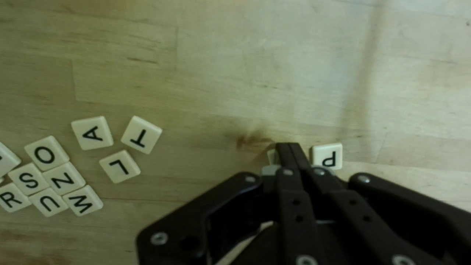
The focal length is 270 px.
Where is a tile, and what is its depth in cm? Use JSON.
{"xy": [27, 177], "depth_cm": 16.8}
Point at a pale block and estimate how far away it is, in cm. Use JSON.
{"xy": [120, 166], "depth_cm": 17.0}
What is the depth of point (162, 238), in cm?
8.6
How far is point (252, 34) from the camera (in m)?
0.145
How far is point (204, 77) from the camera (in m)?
0.153
